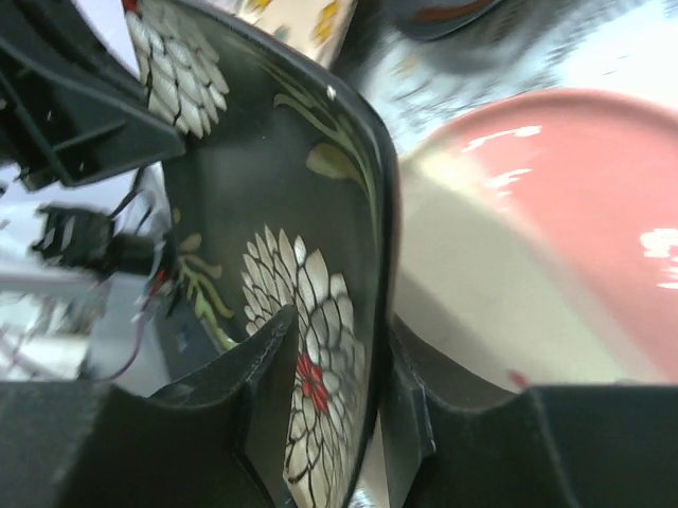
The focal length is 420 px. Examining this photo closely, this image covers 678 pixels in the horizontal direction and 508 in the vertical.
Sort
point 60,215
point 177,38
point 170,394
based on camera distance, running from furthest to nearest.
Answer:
point 60,215
point 177,38
point 170,394

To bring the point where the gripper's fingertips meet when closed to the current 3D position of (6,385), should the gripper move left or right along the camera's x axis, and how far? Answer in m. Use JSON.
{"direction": "left", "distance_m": 0.027}

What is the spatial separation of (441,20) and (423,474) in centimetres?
20.8

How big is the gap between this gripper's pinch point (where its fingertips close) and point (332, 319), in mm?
12

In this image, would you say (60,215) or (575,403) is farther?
(60,215)

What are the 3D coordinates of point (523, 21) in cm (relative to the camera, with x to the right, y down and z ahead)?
(9.2, -11.8, 20.5)

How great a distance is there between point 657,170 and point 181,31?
0.628 feet

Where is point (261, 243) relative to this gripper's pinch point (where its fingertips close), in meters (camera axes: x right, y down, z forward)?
(-0.035, -0.026, 0.043)

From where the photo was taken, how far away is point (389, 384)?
101mm

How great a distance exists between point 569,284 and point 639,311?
0.085 feet

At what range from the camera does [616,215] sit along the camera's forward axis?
0.16m

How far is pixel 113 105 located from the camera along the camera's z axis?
0.706ft

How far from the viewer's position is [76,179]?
0.781ft

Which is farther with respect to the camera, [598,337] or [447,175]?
[447,175]

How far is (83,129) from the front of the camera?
8.92 inches

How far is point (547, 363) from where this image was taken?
16.8 centimetres

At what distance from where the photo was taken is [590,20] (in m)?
0.18

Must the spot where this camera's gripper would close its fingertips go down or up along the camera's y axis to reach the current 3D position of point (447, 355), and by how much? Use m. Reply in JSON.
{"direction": "down", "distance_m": 0.027}

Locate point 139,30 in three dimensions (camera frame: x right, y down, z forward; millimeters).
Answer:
(-94, -108, 194)

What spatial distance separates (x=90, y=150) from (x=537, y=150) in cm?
23.8

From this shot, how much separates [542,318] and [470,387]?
0.380 feet

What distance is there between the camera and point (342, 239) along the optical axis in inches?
5.59

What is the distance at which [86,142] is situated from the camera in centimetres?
23.5

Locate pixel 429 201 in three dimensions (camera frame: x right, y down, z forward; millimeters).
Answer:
(50, -32, 232)

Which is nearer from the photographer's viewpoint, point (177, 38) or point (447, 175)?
point (177, 38)

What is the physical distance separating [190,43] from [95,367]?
32.76 inches

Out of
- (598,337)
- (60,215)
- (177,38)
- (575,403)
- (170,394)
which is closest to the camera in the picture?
(575,403)
